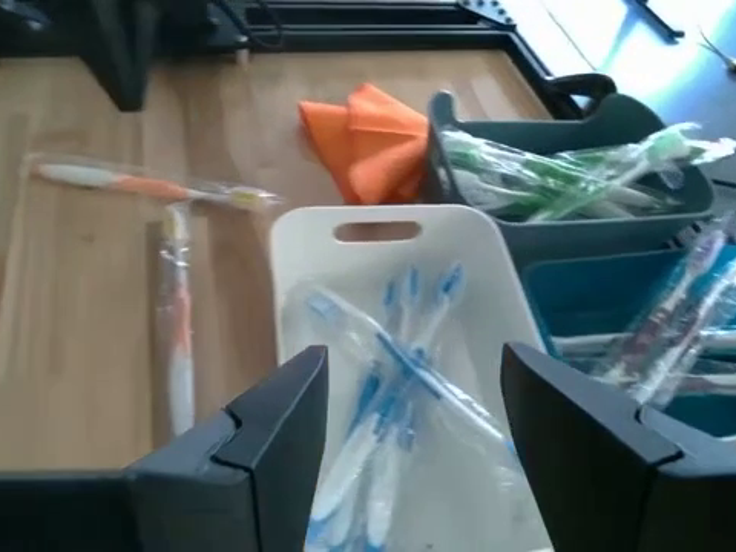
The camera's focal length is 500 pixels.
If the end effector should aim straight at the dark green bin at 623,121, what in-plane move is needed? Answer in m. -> 0.200 m right, 0.030 m up
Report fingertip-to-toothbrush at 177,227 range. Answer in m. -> 0.302 m
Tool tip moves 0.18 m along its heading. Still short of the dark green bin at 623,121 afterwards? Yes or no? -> Yes
